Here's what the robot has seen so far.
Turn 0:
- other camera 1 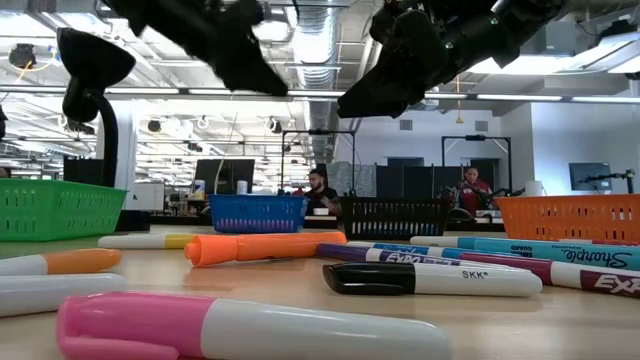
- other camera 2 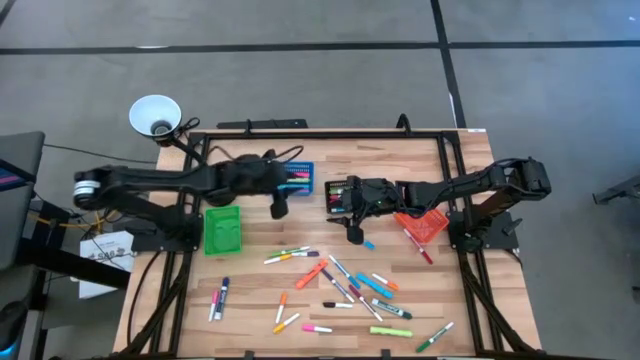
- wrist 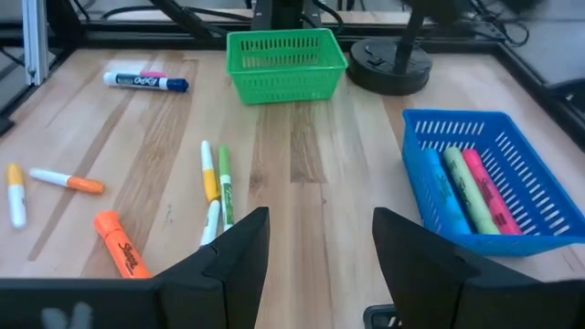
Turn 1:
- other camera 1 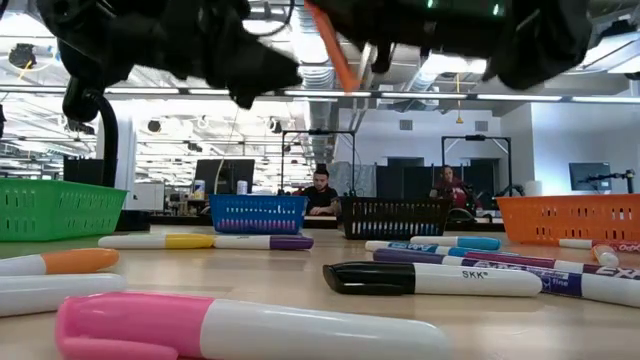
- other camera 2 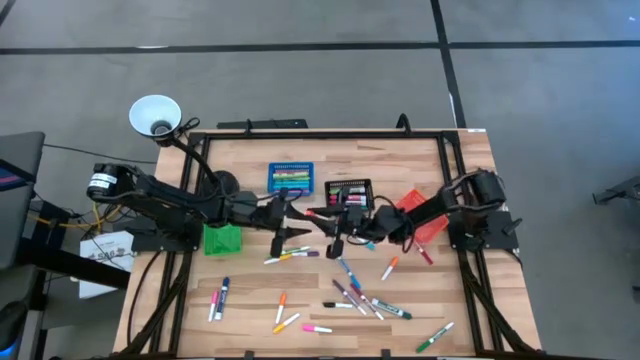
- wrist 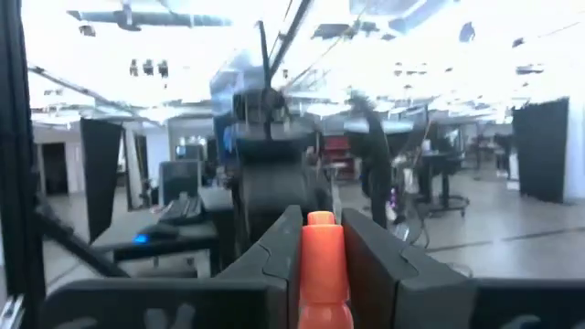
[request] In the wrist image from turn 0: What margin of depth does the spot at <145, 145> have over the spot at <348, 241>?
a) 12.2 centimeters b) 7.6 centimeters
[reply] b
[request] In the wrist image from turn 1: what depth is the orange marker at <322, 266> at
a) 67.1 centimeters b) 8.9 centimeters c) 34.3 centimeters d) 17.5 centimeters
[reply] b
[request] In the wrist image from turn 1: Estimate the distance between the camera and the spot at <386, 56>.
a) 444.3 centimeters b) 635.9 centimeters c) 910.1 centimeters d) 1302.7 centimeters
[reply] a
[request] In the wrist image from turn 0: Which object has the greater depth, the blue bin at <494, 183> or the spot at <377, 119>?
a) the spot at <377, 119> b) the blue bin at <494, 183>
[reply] a
